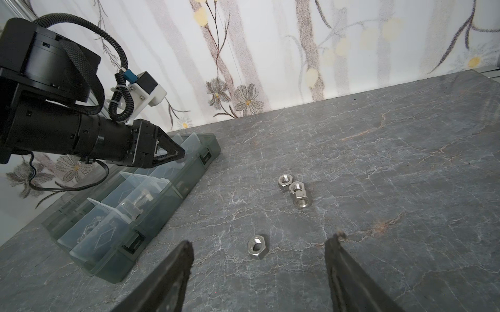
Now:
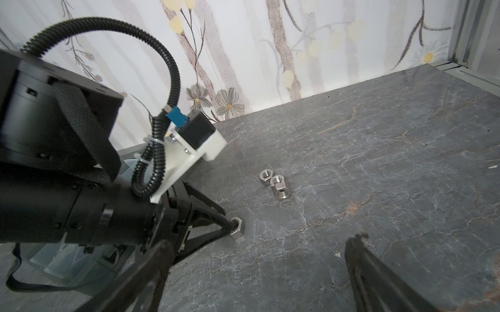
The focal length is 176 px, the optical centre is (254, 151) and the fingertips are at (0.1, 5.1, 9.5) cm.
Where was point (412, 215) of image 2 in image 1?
[450, 244]
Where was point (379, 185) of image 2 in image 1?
[410, 204]
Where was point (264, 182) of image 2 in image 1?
[283, 187]
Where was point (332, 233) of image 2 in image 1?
[355, 252]
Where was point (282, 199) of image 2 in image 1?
[301, 208]
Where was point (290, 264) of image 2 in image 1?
[308, 279]
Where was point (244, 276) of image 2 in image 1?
[259, 285]
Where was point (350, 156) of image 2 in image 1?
[378, 168]
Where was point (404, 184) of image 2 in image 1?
[441, 208]
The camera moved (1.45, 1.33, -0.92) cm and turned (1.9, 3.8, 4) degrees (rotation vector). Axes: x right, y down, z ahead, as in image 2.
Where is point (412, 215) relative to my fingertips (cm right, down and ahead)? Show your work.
Same point in image 1: (450, 244)
Lens distortion: small
With the camera's turn undone = (450, 244) rotated by (-1.9, -3.8, -4) degrees = (434, 232)
Shift in x = 434 - 412 = 22 px
Pixels from centre = 434 - 254 = 180 px
Depth = (focal length * move right - pixels from centre * move ahead) / shift = (176 * 1.45 - 180 * (-0.92)) / 22 = (255.2 - (-165.6)) / 22 = 420.8 / 22 = 19.1 cm
Right of the camera: about 17.1 cm
Down from the camera: about 6.5 cm
Offset = (right, down, depth) - fingertips = (17.1, 6.5, 19.1) - (0.1, 5.1, 9.5) = (17.0, 1.4, 9.6) cm
Between the fingers? no
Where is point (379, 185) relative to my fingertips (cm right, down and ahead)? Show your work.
Same point in image 1: (410, 204)
Lens distortion: small
With the camera's turn undone = (410, 204) rotated by (-1.9, -3.8, -4) degrees = (395, 197)
Shift in x = 395 - 379 = 16 px
Pixels from centre = 395 - 254 = 141 px
Depth = (focal length * move right - pixels from centre * move ahead) / shift = (176 * 1.45 - 141 * (-0.92)) / 16 = (255.2 - (-129.72)) / 16 = 384.92 / 16 = 24.1 cm
Right of the camera: about 17.1 cm
Down from the camera: about 4.3 cm
Offset = (right, down, depth) - fingertips = (17.1, 4.3, 24.1) - (0.1, 5.1, 9.5) = (17.0, -0.8, 14.6) cm
Between the fingers? no
